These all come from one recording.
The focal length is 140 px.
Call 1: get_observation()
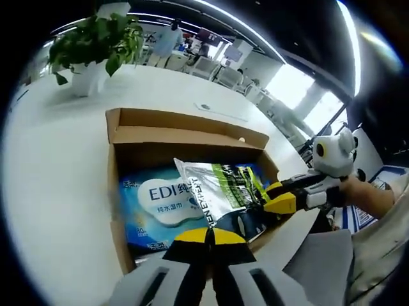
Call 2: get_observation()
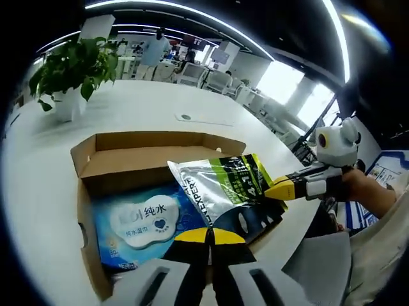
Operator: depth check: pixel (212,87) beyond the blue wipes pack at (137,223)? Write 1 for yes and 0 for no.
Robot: 1
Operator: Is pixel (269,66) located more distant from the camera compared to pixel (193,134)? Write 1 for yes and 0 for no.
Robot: 1
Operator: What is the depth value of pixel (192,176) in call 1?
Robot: 15.0 centimeters
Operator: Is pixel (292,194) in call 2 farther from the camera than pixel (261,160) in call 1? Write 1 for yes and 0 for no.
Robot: 0
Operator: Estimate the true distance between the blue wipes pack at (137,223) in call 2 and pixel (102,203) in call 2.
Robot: 6.8 centimeters
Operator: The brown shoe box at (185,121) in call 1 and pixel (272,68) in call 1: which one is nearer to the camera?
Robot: the brown shoe box at (185,121) in call 1
